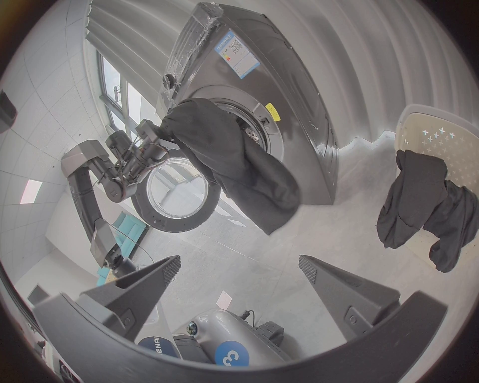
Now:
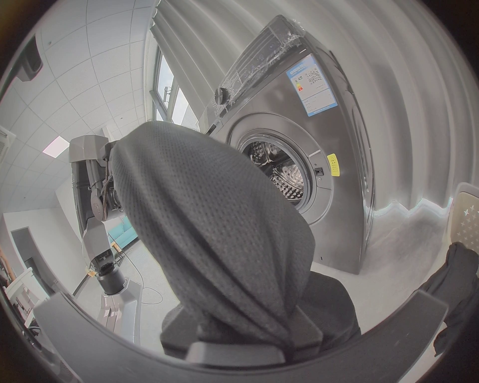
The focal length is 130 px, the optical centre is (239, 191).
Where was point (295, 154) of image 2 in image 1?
[242, 113]
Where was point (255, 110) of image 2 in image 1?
[199, 85]
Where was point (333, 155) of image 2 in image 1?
[269, 104]
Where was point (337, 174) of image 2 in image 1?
[278, 119]
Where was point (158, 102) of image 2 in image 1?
[110, 104]
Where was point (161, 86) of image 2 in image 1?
[109, 87]
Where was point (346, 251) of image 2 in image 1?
[313, 185]
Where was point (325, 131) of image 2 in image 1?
[257, 87]
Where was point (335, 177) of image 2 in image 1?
[278, 122]
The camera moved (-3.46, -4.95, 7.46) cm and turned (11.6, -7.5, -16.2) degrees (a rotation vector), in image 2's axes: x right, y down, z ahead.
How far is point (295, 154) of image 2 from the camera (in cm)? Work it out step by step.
Match in image 1: (242, 113)
Lens distortion: too large to triangulate
Estimated depth ~ 32.4 cm
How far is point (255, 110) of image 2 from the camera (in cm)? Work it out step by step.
Match in image 1: (199, 85)
Lens distortion: too large to triangulate
Estimated depth ~ 32.6 cm
